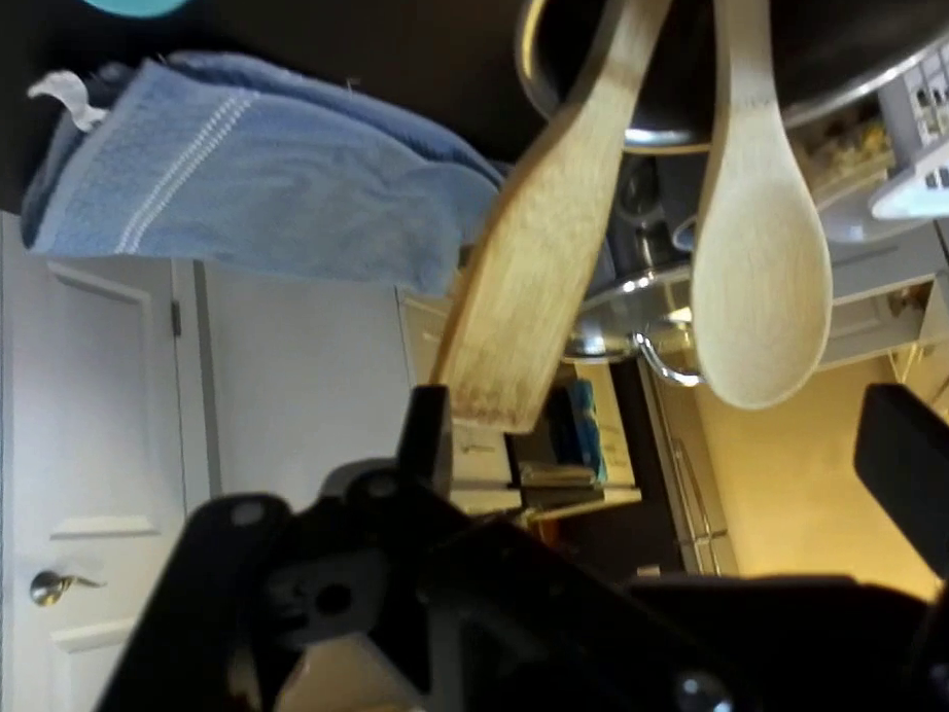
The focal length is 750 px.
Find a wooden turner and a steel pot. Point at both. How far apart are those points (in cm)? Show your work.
Wooden turner: at (540, 242), depth ~ 23.3 cm
Steel pot: at (860, 21), depth ~ 24.4 cm
Offset in the image plane ~ 12.7 cm
Depth offset = 24.4 - 23.3 = 1.1 cm
Straight-line distance = sqrt(offset in the image plane**2 + depth offset**2) = sqrt(12.7**2 + 1.1**2) = 12.7 cm
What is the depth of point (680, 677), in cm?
7.1
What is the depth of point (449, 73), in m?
0.478
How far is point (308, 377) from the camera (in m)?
2.037
